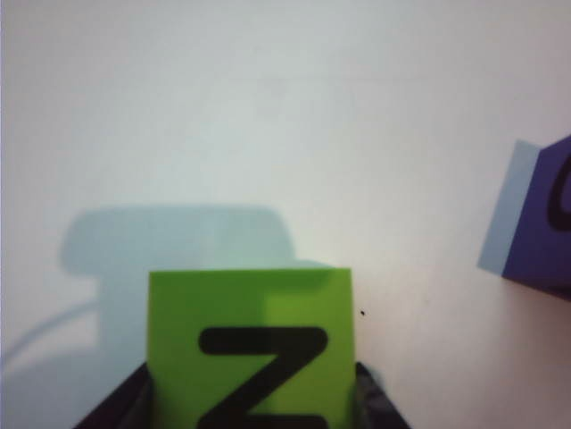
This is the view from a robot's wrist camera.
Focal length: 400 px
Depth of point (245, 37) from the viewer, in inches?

Close to 6.4 inches.

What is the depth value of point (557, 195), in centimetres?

It's 13.0 centimetres away.

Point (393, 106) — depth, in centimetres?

15.7 centimetres from the camera.

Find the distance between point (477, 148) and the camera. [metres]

Maybe 0.154 metres.

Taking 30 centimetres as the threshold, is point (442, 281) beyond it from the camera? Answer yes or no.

no

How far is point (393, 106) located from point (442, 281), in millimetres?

Estimated: 68 millimetres.

